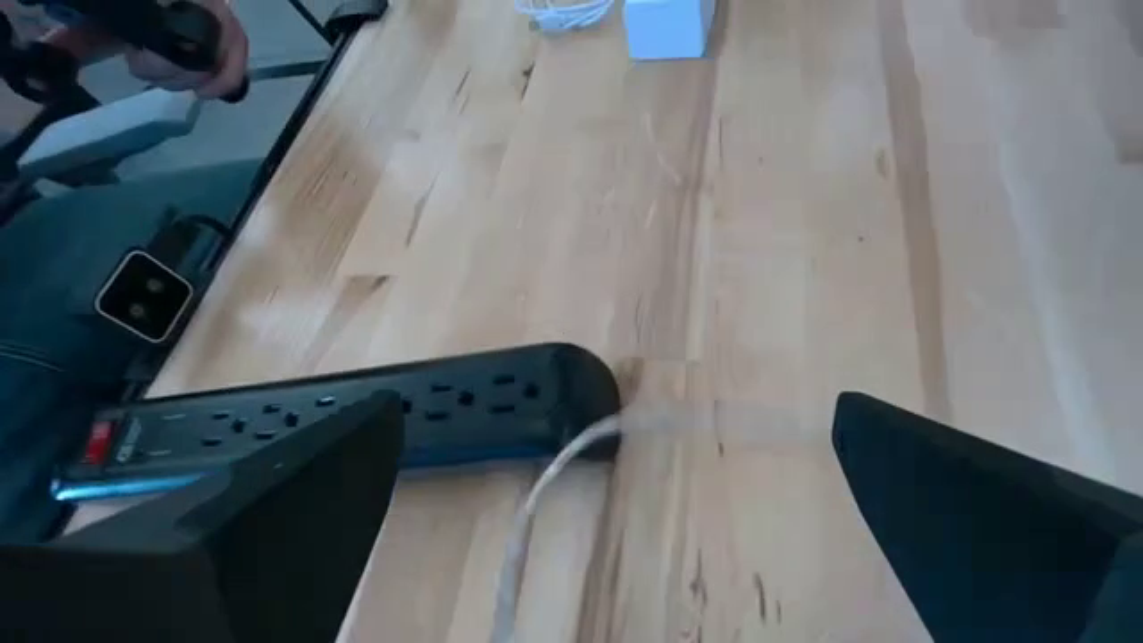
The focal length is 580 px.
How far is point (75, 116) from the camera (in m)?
0.720
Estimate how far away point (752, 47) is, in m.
0.357
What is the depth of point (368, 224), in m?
0.366
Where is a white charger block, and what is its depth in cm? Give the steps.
Pixel: (675, 33)
Opposite edges: (625, 29), (708, 29)
Size in pixels = 708 − 625 = 83 px
Physical size ≈ 5.0 cm
Depth = focal length × physical size / size in pixels = 580 × 5.0 / 83 = 34.9 cm
